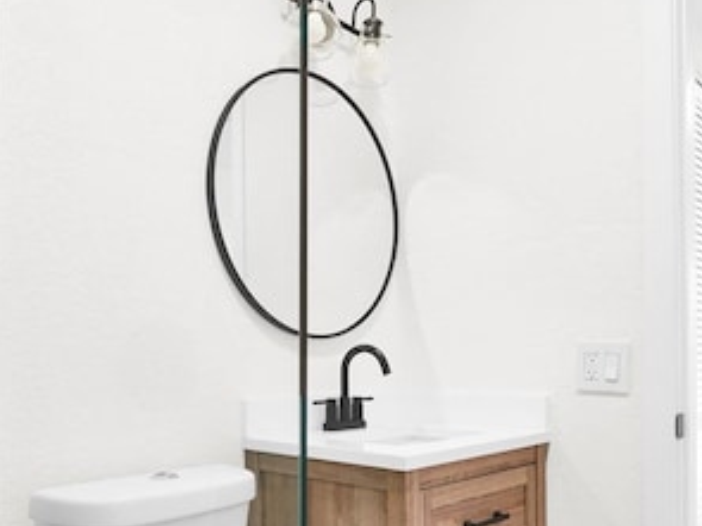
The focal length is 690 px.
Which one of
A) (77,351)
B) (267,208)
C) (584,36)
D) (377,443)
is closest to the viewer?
(267,208)

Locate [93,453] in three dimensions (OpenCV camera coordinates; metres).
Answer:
(-0.35, 0.26, 0.88)

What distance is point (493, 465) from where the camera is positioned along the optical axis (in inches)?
58.8

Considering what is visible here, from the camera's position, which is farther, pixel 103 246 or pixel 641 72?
pixel 641 72

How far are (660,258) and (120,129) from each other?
114 centimetres

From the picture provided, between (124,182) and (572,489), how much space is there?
1.22m

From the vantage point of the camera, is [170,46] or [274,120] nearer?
[274,120]

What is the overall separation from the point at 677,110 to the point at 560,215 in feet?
1.02

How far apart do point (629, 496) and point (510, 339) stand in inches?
17.8

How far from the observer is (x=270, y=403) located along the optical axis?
67cm

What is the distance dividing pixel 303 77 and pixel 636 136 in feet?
4.19

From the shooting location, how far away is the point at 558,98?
1751 millimetres

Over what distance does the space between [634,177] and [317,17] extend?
78 cm

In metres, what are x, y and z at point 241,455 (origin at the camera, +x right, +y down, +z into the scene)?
(-0.14, 0.24, 0.83)

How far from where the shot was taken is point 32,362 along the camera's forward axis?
830 millimetres

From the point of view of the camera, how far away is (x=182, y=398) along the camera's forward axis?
978mm

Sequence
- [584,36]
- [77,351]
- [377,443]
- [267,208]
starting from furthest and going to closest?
[584,36]
[377,443]
[77,351]
[267,208]

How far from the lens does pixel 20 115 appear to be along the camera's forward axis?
2.98 feet

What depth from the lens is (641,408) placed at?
5.00 feet

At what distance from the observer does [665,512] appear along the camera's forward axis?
4.79ft

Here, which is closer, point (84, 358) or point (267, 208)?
point (267, 208)

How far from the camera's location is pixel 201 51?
0.95 m

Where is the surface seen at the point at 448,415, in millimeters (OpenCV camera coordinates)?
(254, 408, 1820)
